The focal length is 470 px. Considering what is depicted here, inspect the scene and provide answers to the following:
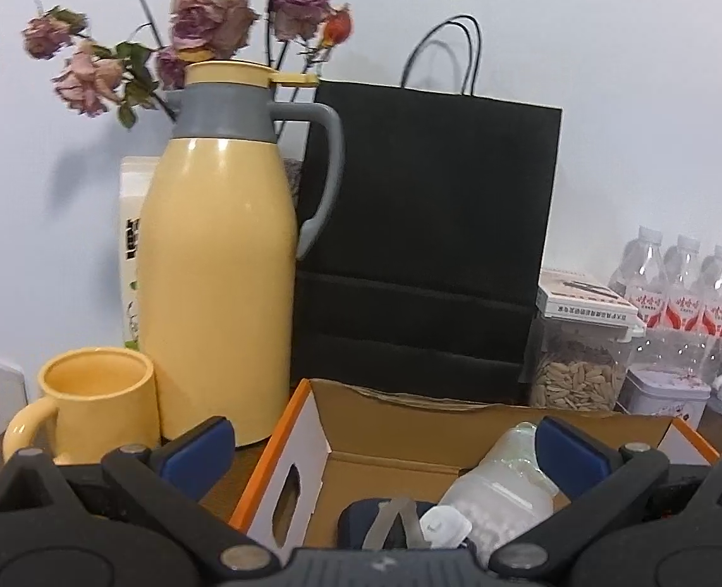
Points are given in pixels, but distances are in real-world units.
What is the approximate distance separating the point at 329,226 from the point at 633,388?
15.17 inches

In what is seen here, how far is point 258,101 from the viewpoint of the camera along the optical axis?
0.348 metres

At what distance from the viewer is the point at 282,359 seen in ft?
1.337

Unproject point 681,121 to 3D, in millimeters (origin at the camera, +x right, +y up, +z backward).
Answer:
(422, 233, -492)

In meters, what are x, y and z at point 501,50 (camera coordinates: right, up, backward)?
(0.169, 0.302, -0.511)

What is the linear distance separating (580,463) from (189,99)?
0.363 meters

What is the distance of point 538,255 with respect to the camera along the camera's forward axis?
0.445 m

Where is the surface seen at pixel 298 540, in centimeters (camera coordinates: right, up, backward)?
(-4.1, -15.5, -26.7)

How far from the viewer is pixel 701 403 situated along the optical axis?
0.438 m

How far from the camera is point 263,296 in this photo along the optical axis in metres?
0.372

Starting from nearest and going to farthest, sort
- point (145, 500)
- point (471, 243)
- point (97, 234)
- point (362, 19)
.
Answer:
point (145, 500) → point (471, 243) → point (362, 19) → point (97, 234)

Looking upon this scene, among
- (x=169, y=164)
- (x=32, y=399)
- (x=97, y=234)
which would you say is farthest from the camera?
(x=32, y=399)

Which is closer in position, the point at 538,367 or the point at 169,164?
the point at 169,164

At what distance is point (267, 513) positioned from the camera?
23.3 centimetres

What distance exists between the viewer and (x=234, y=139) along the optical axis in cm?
34.3

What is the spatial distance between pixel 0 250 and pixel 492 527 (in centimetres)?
88.4

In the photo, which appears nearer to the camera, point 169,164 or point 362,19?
point 169,164

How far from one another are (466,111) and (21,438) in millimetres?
472

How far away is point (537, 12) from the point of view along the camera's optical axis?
491 millimetres

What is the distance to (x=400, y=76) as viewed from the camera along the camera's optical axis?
1.758ft

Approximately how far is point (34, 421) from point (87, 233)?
471mm

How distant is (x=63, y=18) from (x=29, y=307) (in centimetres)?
50.8
